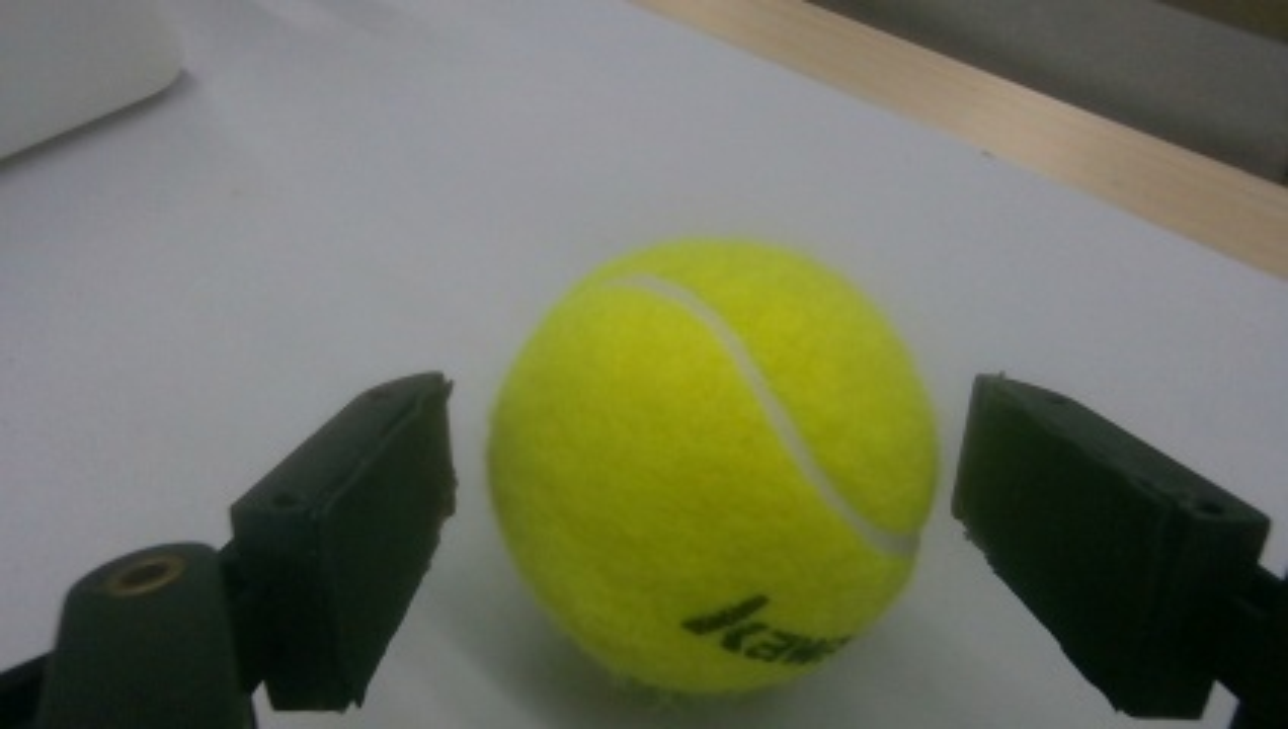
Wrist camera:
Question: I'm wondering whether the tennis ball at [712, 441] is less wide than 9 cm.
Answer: yep

